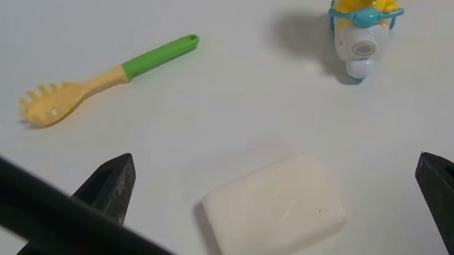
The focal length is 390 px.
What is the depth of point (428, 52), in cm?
32.7
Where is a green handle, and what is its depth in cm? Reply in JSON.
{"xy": [183, 45], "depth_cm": 35.8}
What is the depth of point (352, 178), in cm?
28.4
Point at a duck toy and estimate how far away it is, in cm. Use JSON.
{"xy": [363, 12], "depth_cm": 28.5}
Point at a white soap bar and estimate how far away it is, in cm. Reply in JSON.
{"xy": [276, 211], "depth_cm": 25.3}
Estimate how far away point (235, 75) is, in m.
0.347
